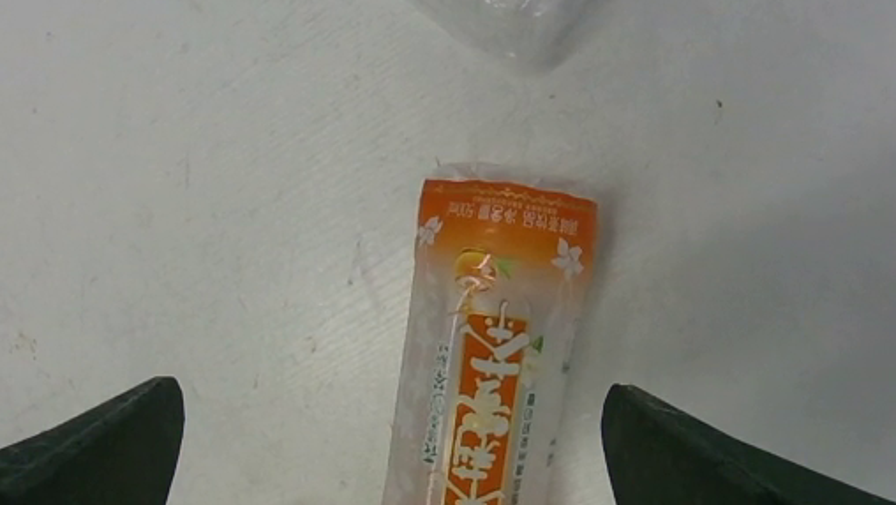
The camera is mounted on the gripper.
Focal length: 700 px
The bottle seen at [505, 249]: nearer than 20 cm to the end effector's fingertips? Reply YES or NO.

YES

